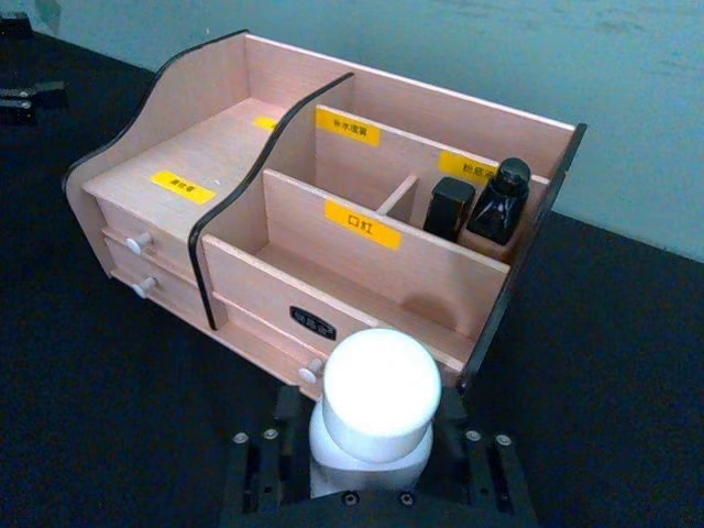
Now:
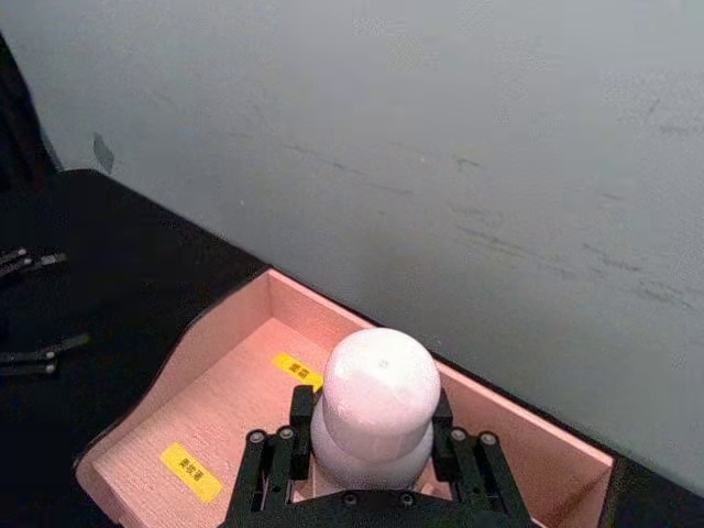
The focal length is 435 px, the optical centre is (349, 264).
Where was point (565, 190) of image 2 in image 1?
out of view
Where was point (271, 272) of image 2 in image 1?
[247, 35]
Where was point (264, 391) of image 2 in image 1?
[247, 140]
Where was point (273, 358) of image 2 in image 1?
[254, 121]
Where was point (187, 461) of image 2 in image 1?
[177, 180]
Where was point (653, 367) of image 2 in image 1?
[608, 113]
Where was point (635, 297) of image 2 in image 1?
[593, 33]
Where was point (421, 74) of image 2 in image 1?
out of view
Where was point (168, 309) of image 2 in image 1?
hidden
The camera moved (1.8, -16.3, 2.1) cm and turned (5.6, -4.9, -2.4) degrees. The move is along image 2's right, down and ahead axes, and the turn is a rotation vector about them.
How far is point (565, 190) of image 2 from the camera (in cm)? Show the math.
Match in image 1: out of view, so can't triangulate
Depth by eye ~ 30.4 cm
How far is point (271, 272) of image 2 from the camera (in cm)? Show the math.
Match in image 1: (247, 35)
Lens distortion: small
Without the rotation = (247, 35) rotated by (-5.6, 4.9, 2.4) degrees = (297, 87)
Parallax in y = 87 - 272 = -185 px
Pixels from centre = 87 - 264 = -177 px
Depth = (focal length * move down - pixels from centre * move ahead) / parallax = (435 * (-16.3) - (-177) * 2.1) / (-185) = (-7090.5 - (-371.7)) / (-185) = -6718.8 / (-185) = 36.3 cm
